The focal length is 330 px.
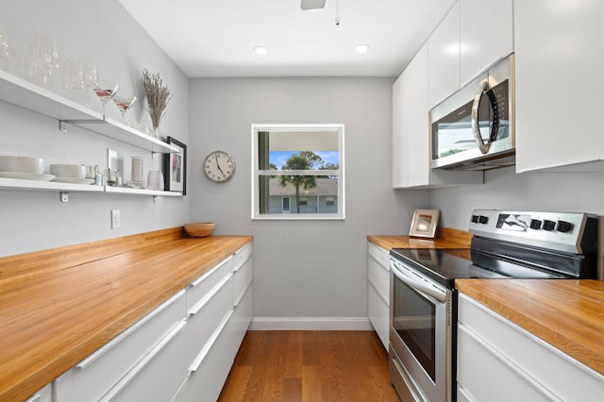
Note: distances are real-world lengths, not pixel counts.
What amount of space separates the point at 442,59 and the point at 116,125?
194 centimetres

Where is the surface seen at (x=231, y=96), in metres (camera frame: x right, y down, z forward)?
(-0.70, -1.03, 3.25)

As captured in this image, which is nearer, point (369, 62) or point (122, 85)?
point (122, 85)

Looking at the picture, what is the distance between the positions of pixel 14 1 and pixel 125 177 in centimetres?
102

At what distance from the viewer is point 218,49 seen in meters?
2.69

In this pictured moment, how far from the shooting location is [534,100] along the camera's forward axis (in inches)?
49.9

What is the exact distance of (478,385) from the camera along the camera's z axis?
1202 millimetres

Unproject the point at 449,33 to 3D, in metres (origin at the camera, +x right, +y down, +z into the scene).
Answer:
(0.88, -1.00, 1.97)

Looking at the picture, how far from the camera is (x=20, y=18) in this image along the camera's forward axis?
4.36ft

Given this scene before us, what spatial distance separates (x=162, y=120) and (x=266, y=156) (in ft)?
3.59

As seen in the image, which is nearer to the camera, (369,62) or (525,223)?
(525,223)

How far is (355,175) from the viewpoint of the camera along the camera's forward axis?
10.6 ft

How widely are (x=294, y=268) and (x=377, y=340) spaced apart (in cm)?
99

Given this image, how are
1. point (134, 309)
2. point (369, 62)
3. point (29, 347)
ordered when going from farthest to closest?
point (369, 62) > point (134, 309) > point (29, 347)

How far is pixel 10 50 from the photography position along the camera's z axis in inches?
50.3

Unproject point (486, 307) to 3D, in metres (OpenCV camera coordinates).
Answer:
(0.64, 0.37, 1.14)

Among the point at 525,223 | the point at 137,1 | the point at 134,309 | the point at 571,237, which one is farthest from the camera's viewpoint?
the point at 137,1

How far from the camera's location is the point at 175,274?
4.65ft

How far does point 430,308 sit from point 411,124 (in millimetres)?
1621

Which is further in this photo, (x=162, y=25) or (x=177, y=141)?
(x=177, y=141)

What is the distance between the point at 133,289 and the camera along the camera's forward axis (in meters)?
1.15

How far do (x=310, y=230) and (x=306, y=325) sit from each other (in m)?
0.91

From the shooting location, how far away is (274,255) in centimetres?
323
